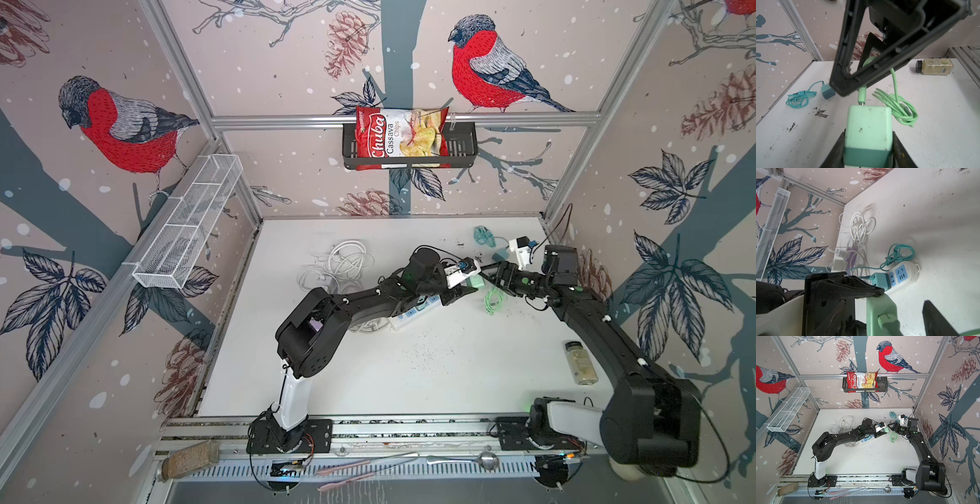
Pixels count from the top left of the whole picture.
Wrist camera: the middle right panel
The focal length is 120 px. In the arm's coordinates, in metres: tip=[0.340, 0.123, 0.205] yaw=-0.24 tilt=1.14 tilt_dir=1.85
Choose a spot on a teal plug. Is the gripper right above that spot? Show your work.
Teal plug: at (879, 279)
Spot straight below the gripper: (962, 300)
Offset right in the picture ≈ -0.161 m
Offset up in the picture ≈ 0.045 m
Picture right, in the arm's axes = (cos(yaw), sin(yaw)) = (cos(-0.24), sin(-0.24)) = (0.971, -0.238)
Picture up, in the arm's axes = (-sin(yaw), cos(yaw)) = (0.238, 0.971)
Move = offset right * picture right + offset up * picture up = -0.161 * (0.971, -0.238) + 0.045 * (0.238, 0.971) = (-0.146, 0.082) m
Goal = tip + move = (0.340, 0.123) + (-0.146, 0.082) = (0.194, 0.205) m
Distance to move = sqrt((-0.146)^2 + 0.082^2) = 0.167 m
Lined up (within 0.02 m)? 0.167 >= 0.02, so no
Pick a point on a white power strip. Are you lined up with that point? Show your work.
White power strip: at (903, 275)
Spot straight below the gripper: (962, 300)
Offset right in the picture ≈ -0.110 m
Offset up in the picture ≈ 0.052 m
Picture right, in the arm's axes = (cos(yaw), sin(yaw)) = (cos(-0.24), sin(-0.24)) = (0.971, -0.238)
Picture up, in the arm's axes = (-sin(yaw), cos(yaw)) = (0.238, 0.971)
Move = offset right * picture right + offset up * picture up = -0.110 * (0.971, -0.238) + 0.052 * (0.238, 0.971) = (-0.094, 0.077) m
Goal = tip + move = (0.340, 0.123) + (-0.094, 0.077) = (0.246, 0.200) m
Distance to move = sqrt((-0.094)^2 + 0.077^2) = 0.122 m
Lined up (within 0.02 m)? 0.122 >= 0.02, so no
